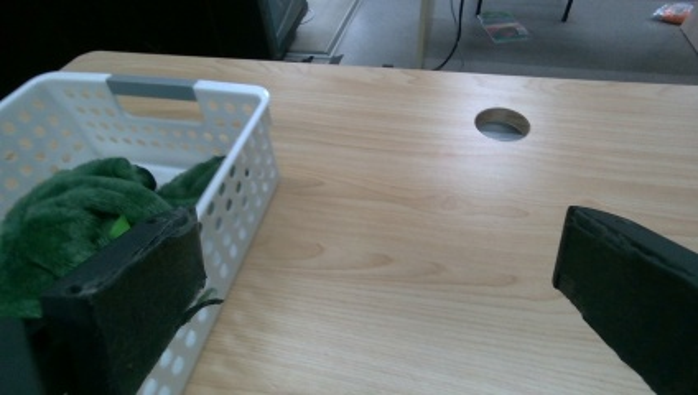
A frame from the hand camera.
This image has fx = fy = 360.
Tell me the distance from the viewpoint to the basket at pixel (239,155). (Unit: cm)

I'd say 22.3 cm.

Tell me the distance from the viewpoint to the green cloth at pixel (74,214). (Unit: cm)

I'd say 21.5 cm.

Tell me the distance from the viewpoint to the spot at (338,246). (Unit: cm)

I'd say 26.3 cm.

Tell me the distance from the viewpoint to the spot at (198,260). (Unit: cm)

I'd say 8.3 cm.

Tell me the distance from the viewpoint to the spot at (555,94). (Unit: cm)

I'd say 35.8 cm.

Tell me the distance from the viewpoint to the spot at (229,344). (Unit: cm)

I'd say 22.3 cm.

